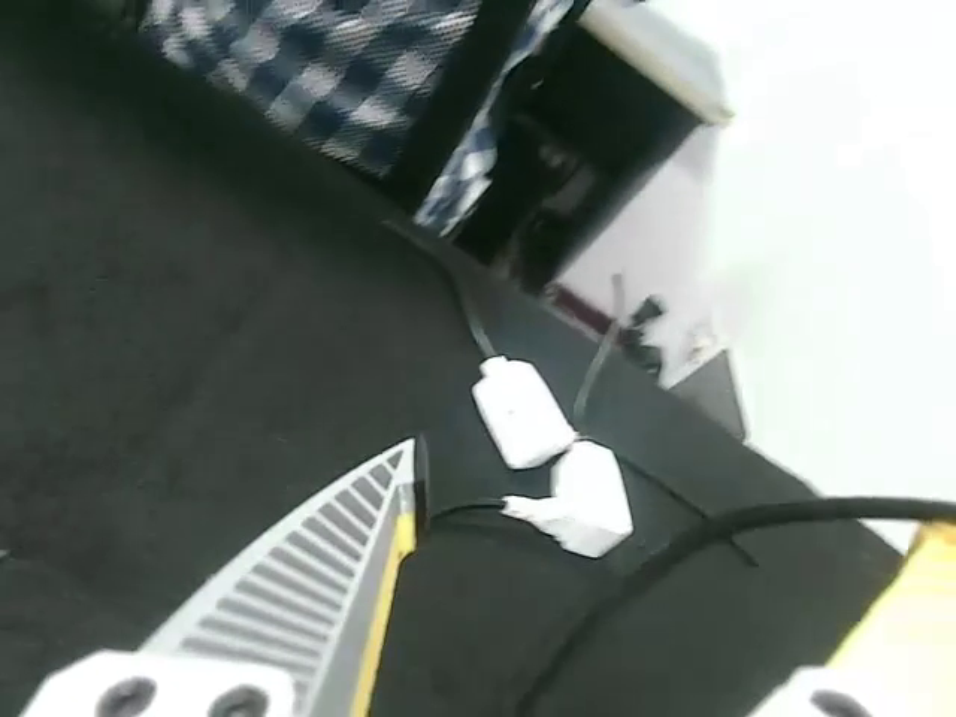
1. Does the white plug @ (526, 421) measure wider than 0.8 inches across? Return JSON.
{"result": true}
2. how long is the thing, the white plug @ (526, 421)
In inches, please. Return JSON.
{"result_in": 2.4}
